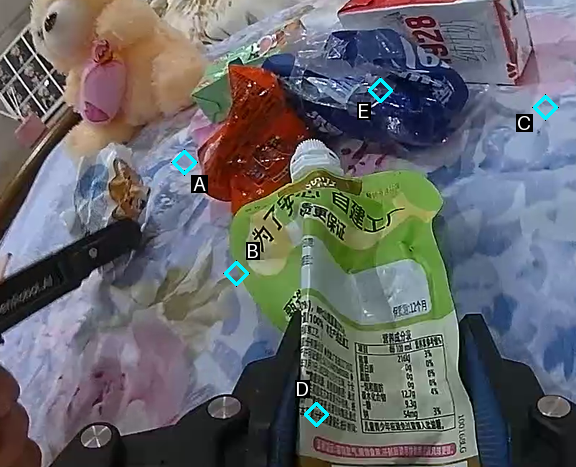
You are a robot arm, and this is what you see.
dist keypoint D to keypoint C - 15 cm
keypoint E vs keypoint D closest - keypoint D
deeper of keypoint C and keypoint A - keypoint A
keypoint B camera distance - 20 cm
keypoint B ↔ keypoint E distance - 10 cm
